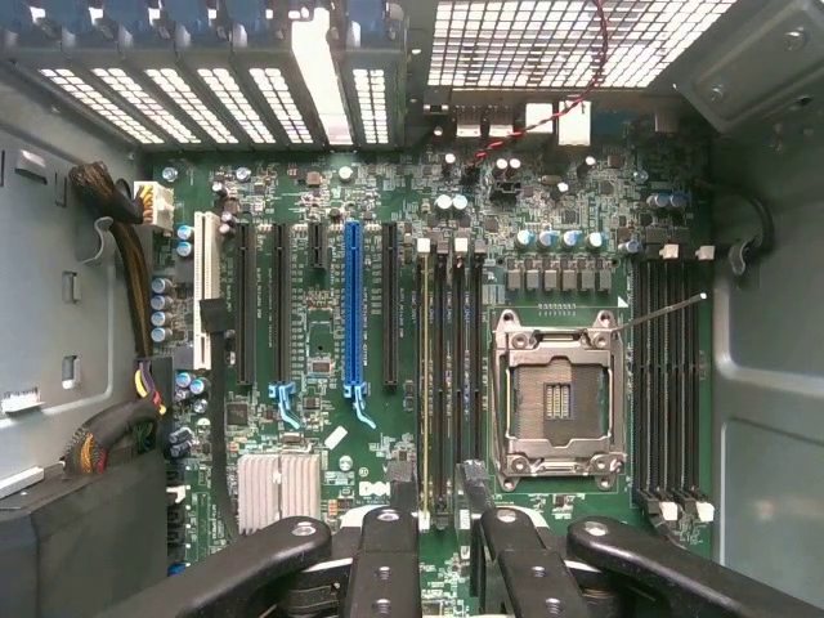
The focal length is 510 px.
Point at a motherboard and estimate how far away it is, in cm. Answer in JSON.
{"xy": [430, 301], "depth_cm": 29.4}
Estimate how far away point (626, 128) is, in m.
0.293
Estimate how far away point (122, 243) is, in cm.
26.6
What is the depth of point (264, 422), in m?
0.293
